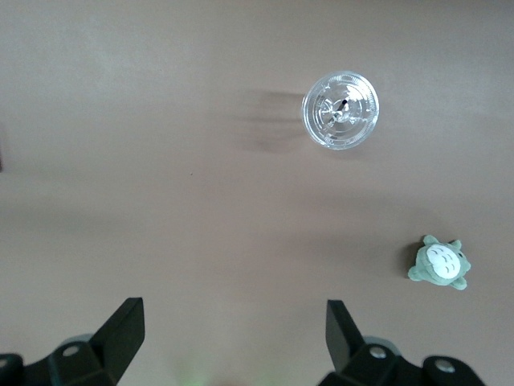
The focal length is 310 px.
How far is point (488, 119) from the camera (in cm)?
55.4
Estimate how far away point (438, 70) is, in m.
0.53
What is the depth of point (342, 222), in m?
0.59
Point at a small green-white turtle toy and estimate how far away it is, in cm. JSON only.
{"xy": [442, 264], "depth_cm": 55.2}
